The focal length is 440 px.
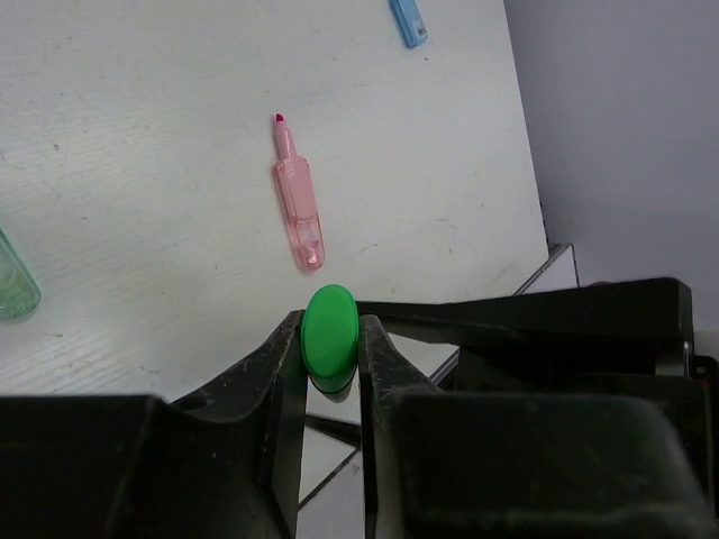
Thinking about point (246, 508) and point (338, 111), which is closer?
point (246, 508)

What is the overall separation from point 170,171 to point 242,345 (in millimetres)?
124

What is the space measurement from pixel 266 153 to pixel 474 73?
1.009ft

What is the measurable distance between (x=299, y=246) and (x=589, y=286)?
0.219 m

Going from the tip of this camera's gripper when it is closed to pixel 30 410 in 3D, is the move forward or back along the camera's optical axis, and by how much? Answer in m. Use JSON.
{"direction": "back", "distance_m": 0.116}

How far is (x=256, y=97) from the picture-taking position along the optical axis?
1.016 ft

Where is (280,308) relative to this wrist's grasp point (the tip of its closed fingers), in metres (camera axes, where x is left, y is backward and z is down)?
(0.047, -0.178, 0.009)

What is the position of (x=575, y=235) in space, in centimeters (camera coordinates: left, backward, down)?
(-34.3, -66.9, -5.9)

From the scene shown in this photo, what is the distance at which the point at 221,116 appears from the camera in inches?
11.51

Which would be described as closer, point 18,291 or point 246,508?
point 246,508

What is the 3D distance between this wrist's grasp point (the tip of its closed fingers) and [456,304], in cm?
4.9

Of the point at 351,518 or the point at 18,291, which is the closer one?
the point at 18,291

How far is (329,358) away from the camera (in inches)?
4.85

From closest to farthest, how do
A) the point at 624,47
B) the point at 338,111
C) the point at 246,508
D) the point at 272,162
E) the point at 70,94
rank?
the point at 246,508 < the point at 70,94 < the point at 272,162 < the point at 338,111 < the point at 624,47

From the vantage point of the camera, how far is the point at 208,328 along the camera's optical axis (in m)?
0.290

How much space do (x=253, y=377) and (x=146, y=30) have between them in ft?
0.841

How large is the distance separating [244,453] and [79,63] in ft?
0.821

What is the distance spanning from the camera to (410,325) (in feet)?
0.557

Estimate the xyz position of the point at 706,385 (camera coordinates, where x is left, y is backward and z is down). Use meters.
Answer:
(-0.114, -0.140, 0.036)

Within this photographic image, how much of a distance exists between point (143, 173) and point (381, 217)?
0.206 metres

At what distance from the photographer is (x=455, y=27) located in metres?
0.473

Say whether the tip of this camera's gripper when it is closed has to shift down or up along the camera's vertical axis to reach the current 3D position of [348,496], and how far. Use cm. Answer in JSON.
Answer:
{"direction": "down", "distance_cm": 17.6}

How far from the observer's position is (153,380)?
10.48 inches

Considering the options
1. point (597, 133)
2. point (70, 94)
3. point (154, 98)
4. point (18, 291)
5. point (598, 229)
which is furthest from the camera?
point (598, 229)

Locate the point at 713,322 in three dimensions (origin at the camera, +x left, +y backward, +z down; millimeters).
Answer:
(-500, -601, 68)

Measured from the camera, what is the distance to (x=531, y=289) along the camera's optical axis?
0.601 meters

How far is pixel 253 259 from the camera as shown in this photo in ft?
1.022
